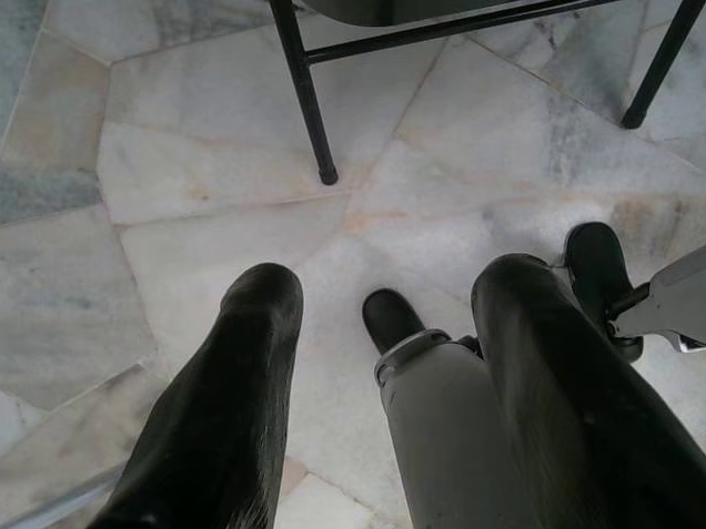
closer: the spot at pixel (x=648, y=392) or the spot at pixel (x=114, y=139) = spot at pixel (x=648, y=392)
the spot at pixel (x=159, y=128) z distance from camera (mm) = 615
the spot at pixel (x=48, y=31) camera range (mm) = 618
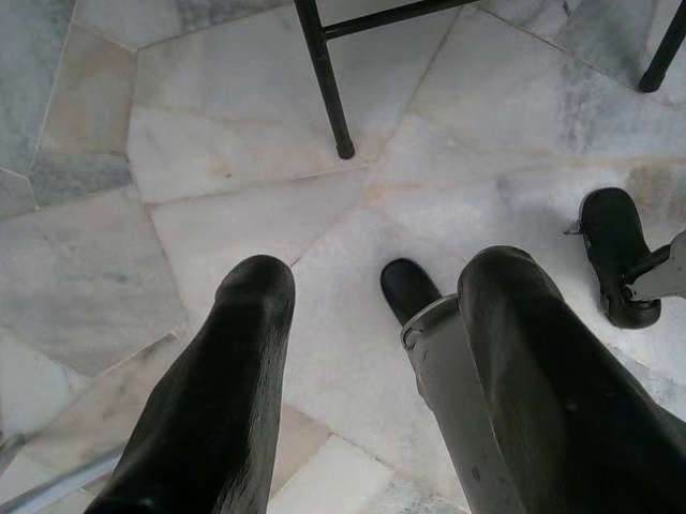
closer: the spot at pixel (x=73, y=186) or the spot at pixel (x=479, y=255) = spot at pixel (x=479, y=255)
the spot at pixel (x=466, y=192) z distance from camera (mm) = 593
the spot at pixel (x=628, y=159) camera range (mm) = 569
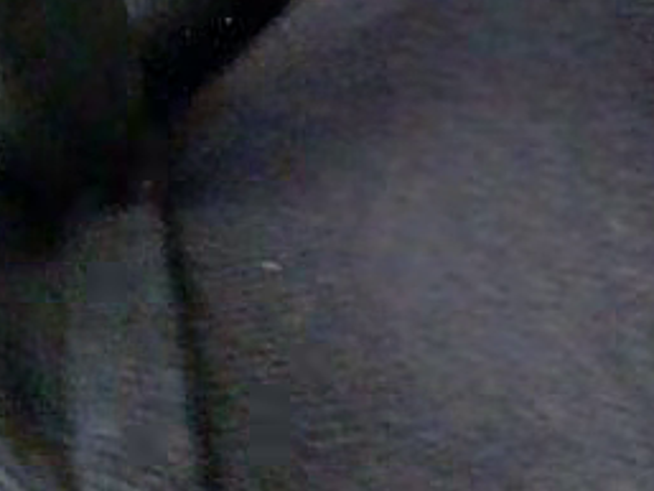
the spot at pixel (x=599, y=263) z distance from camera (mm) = 82
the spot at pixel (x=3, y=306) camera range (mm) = 81
